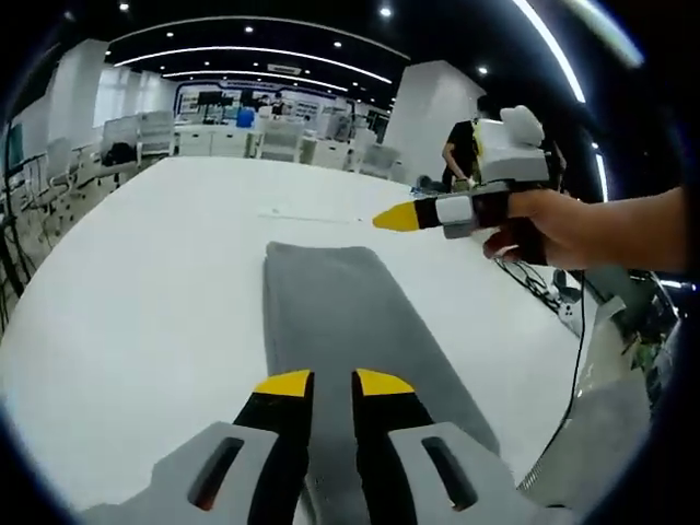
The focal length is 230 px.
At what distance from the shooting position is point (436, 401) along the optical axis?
0.673 feet

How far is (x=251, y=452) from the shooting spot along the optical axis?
0.147 ft

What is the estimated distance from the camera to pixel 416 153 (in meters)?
2.935

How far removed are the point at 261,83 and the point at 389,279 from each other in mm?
6462

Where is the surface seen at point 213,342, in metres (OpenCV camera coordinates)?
(-0.130, 0.076, 0.199)

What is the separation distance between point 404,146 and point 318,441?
3731mm

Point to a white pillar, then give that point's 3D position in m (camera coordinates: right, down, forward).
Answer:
(432, 120), at (1.249, -2.042, 2.606)

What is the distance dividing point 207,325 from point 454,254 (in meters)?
0.571

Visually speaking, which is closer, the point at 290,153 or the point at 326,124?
the point at 290,153

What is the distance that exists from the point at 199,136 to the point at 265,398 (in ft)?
9.019

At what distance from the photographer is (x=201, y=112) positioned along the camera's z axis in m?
3.709

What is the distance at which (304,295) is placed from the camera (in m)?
0.295

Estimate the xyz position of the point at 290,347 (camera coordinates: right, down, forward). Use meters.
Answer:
(-0.054, 0.083, 0.226)

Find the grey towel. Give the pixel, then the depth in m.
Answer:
(350, 328), 0.270 m

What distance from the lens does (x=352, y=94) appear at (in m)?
4.930

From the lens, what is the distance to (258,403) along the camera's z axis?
7.3 cm

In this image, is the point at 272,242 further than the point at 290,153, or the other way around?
the point at 290,153

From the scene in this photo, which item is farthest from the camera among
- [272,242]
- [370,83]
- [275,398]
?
[370,83]

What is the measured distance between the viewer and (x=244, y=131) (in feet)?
6.841
